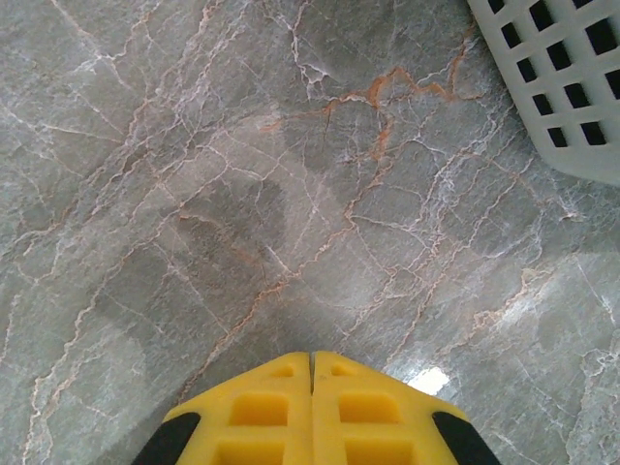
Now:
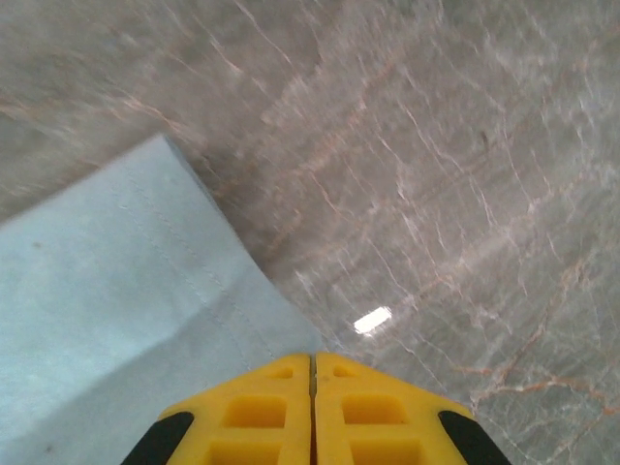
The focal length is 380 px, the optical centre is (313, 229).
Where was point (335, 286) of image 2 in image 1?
out of view
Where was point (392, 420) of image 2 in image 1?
on the gripper
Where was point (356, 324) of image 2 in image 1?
out of view
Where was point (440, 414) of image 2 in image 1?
on the gripper
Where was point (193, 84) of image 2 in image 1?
out of view
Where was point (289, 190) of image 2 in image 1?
out of view
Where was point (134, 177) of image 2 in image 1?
out of view
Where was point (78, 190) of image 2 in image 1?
out of view
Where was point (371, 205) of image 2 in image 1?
out of view
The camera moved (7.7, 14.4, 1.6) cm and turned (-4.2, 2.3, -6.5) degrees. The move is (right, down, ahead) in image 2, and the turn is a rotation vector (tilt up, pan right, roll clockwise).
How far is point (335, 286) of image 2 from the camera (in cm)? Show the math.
In image 1: out of view, so can't triangulate
Depth by eye: about 14.7 cm
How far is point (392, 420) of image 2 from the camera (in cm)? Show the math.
In image 1: it moves with the camera, so can't triangulate
Depth by eye: about 7.1 cm
